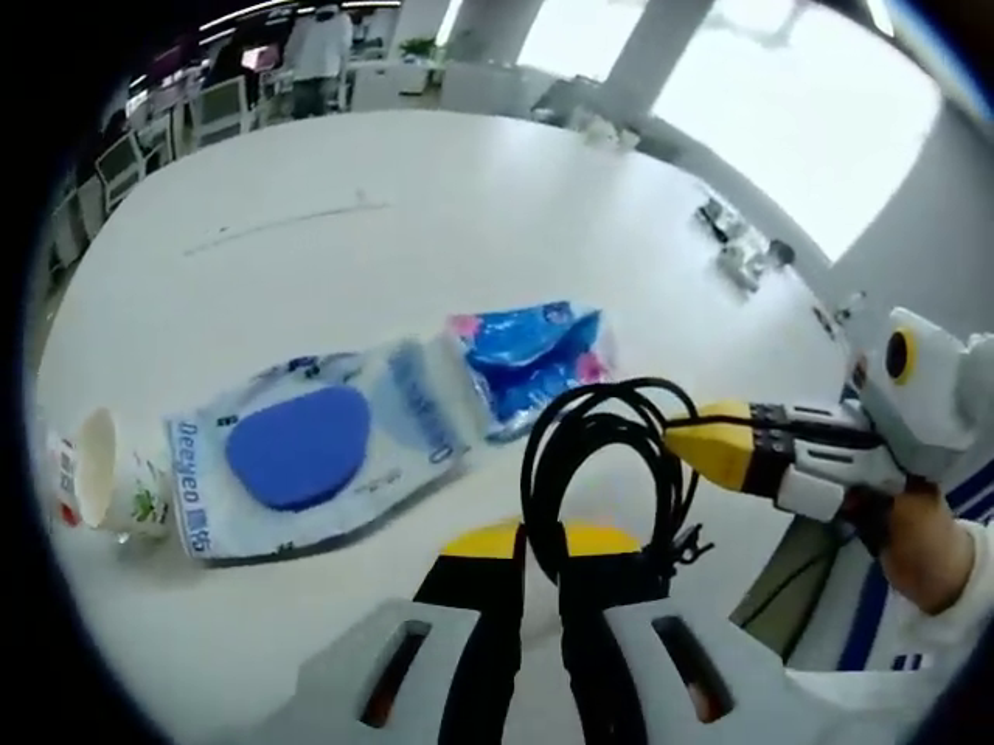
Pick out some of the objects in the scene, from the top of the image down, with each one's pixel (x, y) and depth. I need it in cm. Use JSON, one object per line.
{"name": "blue plastic tissue pack", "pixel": [516, 362], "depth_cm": 23.8}
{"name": "blue plastic tissue pack", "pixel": [302, 452], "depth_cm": 16.7}

